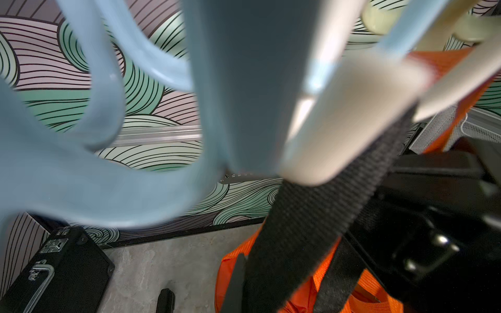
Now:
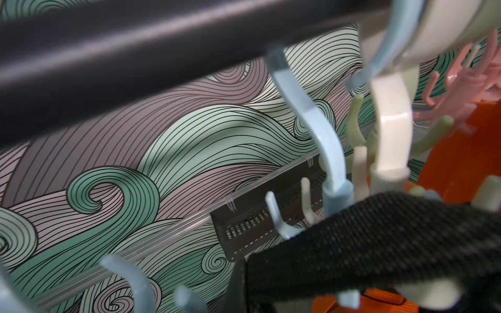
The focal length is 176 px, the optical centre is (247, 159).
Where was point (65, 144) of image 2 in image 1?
out of view
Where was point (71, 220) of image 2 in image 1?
[60, 68]
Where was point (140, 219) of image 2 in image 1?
[137, 104]
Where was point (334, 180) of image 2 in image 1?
moved
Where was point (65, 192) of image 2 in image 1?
[56, 29]
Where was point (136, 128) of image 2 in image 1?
out of view
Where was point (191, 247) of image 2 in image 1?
[181, 159]
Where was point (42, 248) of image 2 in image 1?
[23, 86]
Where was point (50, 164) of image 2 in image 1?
out of view
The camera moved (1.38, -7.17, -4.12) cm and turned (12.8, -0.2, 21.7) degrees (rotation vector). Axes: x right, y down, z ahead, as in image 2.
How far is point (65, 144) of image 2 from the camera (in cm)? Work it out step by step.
In image 1: out of view, so can't triangulate
Depth ≈ 35.4 cm
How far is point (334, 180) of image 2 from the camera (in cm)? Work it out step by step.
In image 1: it moved, so can't triangulate
Depth ≈ 7.6 cm
